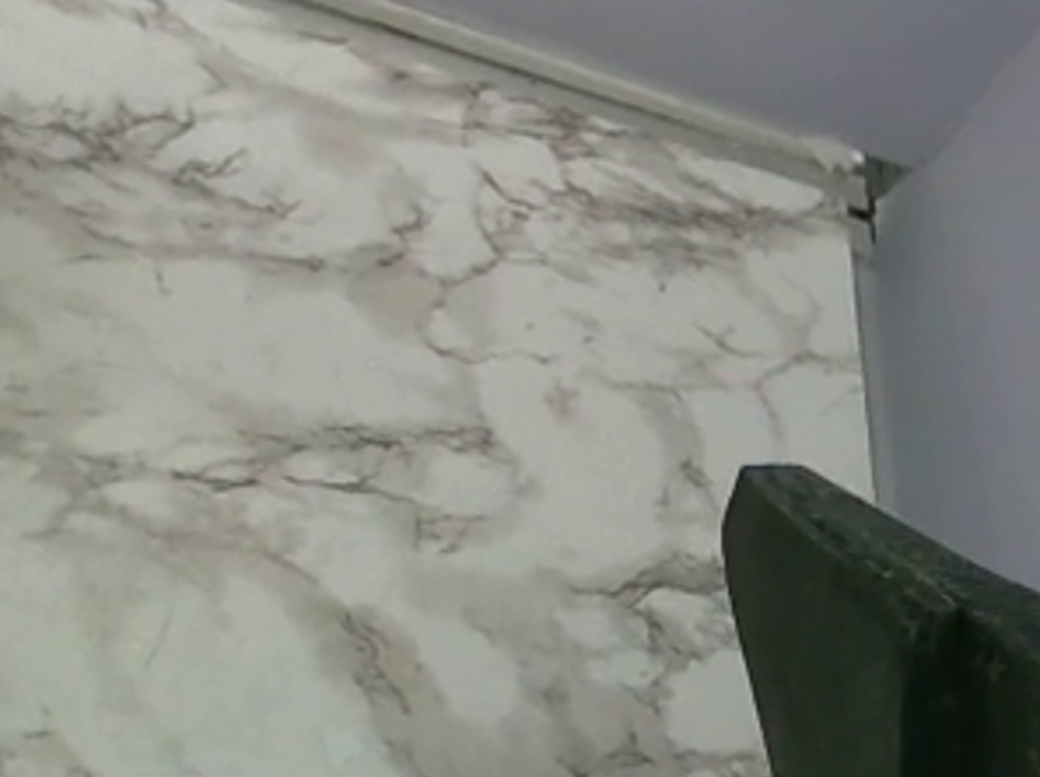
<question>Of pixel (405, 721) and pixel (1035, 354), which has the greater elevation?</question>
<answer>It's pixel (1035, 354).</answer>
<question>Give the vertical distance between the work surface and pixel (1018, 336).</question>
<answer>It's 4.6 centimeters up.</answer>
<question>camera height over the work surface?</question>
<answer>It's 43.4 centimeters up.</answer>
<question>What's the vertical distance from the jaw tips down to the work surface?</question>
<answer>I'd estimate 30.4 centimeters.</answer>
